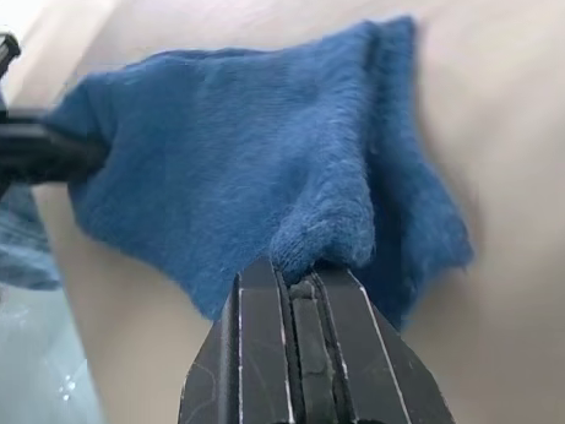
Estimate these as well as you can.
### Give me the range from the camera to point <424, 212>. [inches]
4.3 in.

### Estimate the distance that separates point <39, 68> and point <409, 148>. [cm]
32.5 cm.

